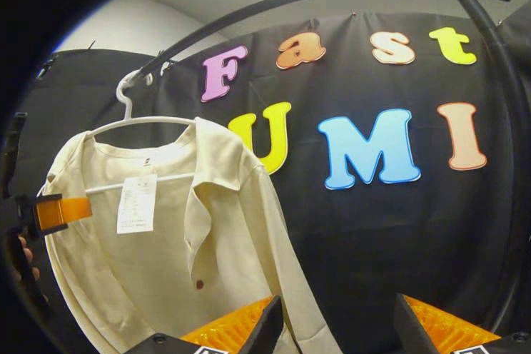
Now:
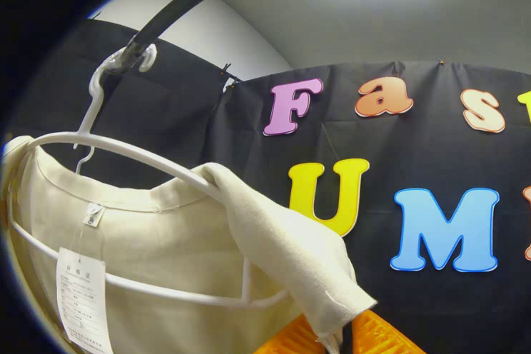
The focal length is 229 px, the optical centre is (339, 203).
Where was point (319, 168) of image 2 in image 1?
[251, 117]
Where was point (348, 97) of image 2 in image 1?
[270, 56]
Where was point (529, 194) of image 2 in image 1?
[444, 111]
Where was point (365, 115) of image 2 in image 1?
[285, 68]
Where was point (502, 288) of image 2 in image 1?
[433, 197]
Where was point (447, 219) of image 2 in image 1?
[366, 138]
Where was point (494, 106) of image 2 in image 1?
[404, 43]
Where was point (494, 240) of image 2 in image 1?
[413, 152]
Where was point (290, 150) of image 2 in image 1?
[226, 109]
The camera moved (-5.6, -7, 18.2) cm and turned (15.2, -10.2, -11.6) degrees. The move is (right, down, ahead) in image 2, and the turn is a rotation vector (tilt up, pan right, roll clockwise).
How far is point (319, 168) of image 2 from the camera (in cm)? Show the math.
In image 1: (251, 117)
Lens distortion: too large to triangulate
Depth by eye: about 82.1 cm
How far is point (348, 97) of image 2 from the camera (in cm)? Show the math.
In image 1: (270, 56)
Lens distortion: too large to triangulate
Depth by eye: about 87.5 cm
